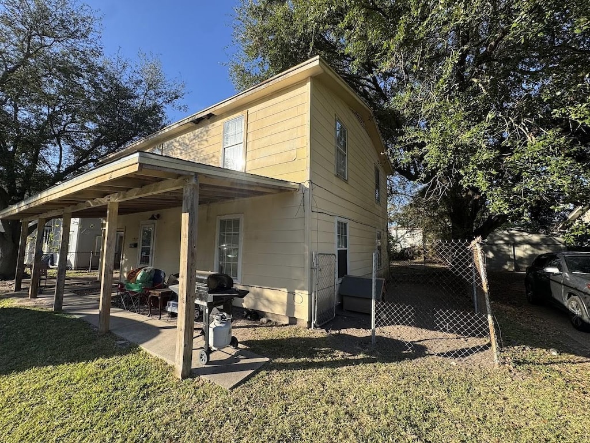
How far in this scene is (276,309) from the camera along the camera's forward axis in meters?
5.63

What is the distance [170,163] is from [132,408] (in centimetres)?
274

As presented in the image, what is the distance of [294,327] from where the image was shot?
17.3ft

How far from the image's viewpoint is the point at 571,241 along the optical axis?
15.3ft

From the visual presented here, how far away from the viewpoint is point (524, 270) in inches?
667

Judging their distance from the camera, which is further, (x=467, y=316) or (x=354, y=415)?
(x=467, y=316)

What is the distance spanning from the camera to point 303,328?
5.20m

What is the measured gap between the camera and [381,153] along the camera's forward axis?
10766 millimetres

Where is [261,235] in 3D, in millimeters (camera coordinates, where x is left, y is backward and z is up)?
(782, -5996, -333)

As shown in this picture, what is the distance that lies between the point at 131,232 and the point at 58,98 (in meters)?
6.97

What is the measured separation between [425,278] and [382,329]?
8.14 m

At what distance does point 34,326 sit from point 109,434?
445cm

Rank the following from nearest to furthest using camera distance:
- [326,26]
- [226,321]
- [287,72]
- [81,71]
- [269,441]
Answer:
[269,441], [226,321], [287,72], [326,26], [81,71]

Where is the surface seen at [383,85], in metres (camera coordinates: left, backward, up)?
(-4.04, -11.59, 6.19)

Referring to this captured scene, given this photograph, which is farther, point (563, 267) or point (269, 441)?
point (563, 267)

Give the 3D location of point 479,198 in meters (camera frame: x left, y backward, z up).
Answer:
(-6.92, -9.55, 0.86)

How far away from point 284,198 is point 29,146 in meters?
12.6

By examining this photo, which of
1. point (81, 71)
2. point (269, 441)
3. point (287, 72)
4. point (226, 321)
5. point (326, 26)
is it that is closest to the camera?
point (269, 441)

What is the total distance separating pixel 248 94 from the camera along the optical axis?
21.3 ft

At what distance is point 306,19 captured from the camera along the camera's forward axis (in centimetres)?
852

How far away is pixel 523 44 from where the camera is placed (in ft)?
16.6

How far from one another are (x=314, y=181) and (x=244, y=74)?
897 cm

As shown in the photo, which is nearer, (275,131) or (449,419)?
(449,419)
